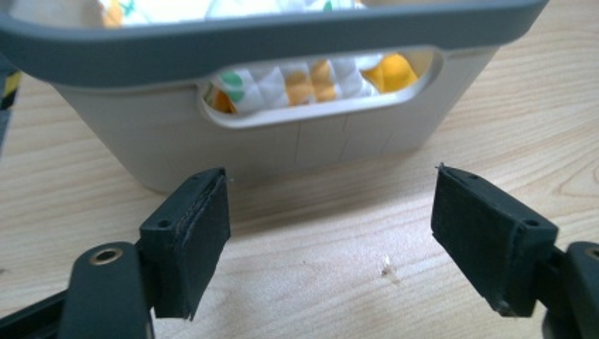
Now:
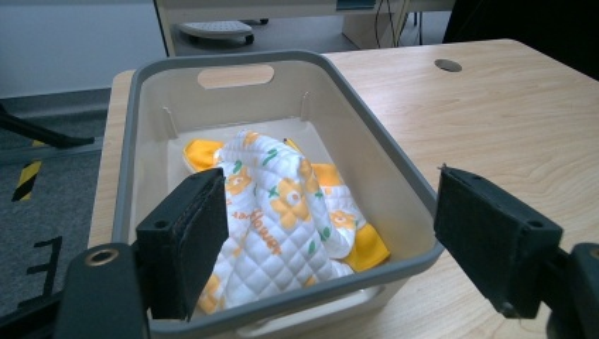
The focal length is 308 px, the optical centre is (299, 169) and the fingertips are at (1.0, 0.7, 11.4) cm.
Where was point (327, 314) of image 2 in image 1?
[345, 111]
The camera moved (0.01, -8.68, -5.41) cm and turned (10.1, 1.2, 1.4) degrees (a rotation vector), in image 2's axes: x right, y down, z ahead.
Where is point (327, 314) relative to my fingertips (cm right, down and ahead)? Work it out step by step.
Same point in image 1: (345, 111)
Lens distortion: small
With the camera's turn undone = (345, 111) rotated by (-10.1, -1.2, -1.4) degrees = (337, 165)
Disparity in y = 165 - 314 = -149 px
Pixels from centre = 165 - 169 = -4 px
Depth = (focal length * move down - pixels from centre * move ahead) / disparity = (308 * (-8.68) - (-4) * (-5.41)) / (-149) = (-2673.44 - 21.64) / (-149) = -2695.08 / (-149) = 18.1 cm
Right of the camera = (x - centre x) * depth / focal length = (327 - 299) * 18.1 / 308 = 1.6 cm
Down from the camera = (y - centre y) * depth / focal length = (314 - 169) * 18.1 / 308 = 8.5 cm
From the fingertips = (right, down, depth) - fingertips = (1.6, 8.5, 18.1) - (1.0, 0.7, 11.4) = (0.6, 7.8, 6.7) cm
Between the fingers? no
